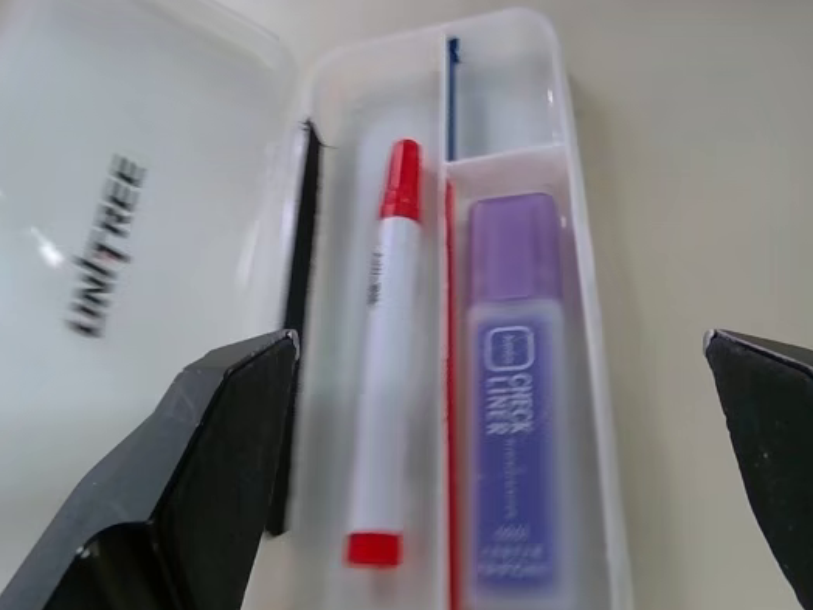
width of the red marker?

approx. 1.2cm

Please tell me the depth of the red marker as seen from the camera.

approx. 15.0cm

